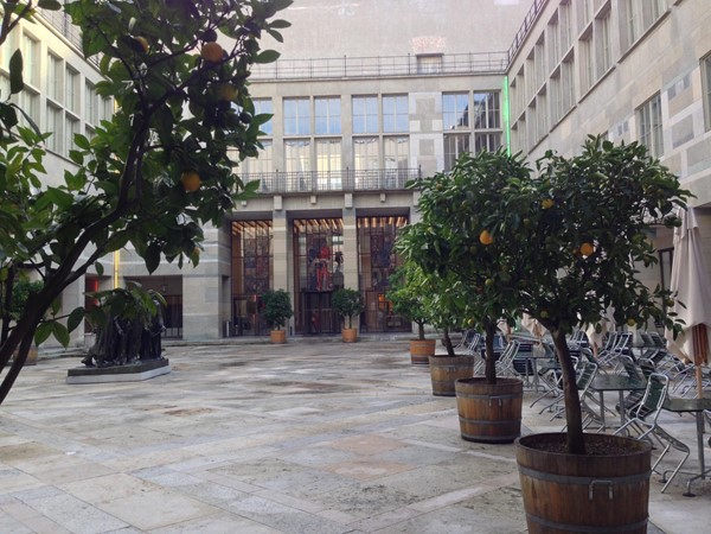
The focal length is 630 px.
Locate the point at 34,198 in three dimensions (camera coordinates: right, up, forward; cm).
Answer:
(-142, 30, 277)

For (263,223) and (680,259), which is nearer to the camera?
(680,259)

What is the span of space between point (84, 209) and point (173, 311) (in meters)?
42.8

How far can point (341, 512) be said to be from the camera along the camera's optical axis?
5680mm

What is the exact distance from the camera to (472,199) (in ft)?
15.9

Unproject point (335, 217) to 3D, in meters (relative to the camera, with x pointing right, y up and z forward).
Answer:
(-1.37, 3.44, 43.78)

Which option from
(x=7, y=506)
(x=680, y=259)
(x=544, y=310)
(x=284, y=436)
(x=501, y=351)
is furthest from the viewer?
(x=501, y=351)

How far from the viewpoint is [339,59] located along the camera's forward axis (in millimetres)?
44969

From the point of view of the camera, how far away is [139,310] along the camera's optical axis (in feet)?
8.27

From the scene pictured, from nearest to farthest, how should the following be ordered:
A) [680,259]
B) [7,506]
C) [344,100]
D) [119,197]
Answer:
[119,197], [7,506], [680,259], [344,100]

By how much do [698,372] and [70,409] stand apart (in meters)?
10.9

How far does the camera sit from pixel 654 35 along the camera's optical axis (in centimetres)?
1831

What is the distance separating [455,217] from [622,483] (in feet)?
7.42

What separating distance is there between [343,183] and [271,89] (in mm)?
7625

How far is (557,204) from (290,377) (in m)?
13.7

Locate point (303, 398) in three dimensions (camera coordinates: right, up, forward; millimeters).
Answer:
(-1085, -2757, 13172)

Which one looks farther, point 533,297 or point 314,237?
point 314,237

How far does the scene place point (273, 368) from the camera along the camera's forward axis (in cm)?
2075

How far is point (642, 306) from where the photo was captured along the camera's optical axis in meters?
4.69

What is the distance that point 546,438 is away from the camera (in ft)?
16.6

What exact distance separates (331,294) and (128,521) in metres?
37.7

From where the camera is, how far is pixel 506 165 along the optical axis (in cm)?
519

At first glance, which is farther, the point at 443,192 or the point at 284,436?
the point at 284,436
